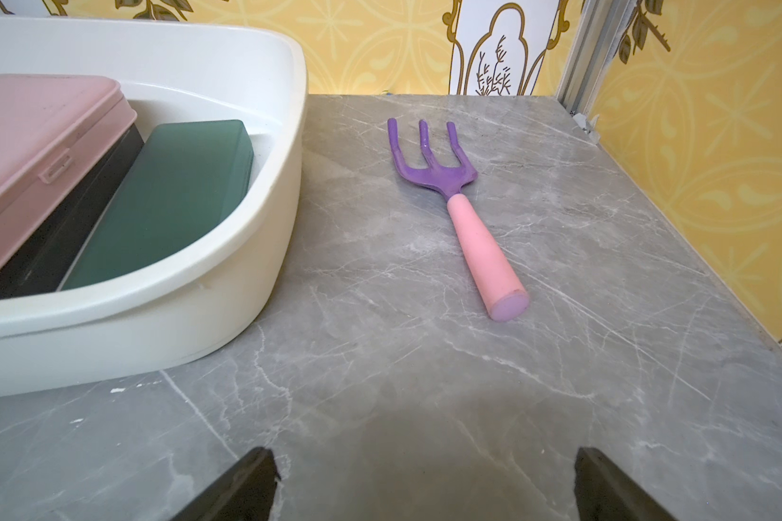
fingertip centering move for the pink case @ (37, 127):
23.4 centimeters to the left / 7.9 centimeters up
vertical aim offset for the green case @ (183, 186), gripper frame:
4.4 centimeters up
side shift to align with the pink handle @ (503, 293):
5.0 centimeters to the right
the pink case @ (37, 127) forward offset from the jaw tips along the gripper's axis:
15.0 centimeters
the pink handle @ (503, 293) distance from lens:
19.0 centimeters
